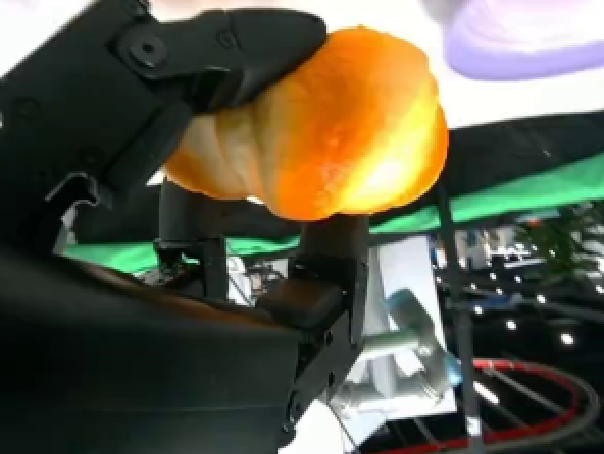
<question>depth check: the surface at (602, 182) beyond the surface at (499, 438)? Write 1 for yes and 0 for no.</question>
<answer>0</answer>
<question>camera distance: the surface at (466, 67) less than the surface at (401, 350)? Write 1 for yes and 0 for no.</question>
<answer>1</answer>
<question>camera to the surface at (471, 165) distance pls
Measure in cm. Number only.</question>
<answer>77</answer>
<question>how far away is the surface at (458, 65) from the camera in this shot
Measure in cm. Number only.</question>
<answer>22</answer>
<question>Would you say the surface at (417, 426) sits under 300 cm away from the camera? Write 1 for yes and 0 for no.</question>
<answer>0</answer>
